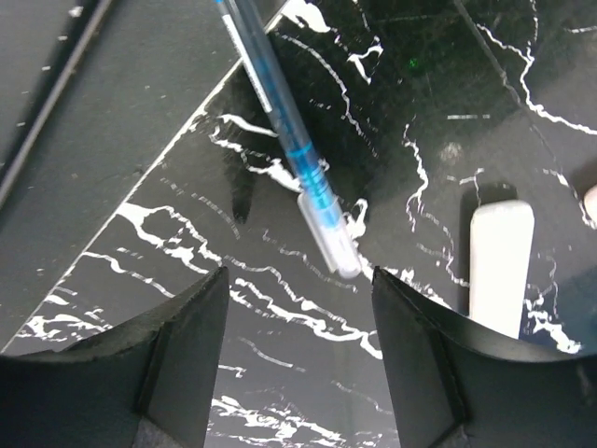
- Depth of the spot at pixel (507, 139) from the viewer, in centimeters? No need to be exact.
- about 13 cm
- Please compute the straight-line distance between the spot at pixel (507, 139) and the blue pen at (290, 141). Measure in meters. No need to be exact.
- about 0.08 m
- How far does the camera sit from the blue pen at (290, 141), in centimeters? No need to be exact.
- about 13 cm
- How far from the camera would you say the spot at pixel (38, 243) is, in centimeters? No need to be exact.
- about 17 cm
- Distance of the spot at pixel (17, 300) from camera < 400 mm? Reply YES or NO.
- YES
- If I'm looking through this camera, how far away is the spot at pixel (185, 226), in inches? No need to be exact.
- about 6 in
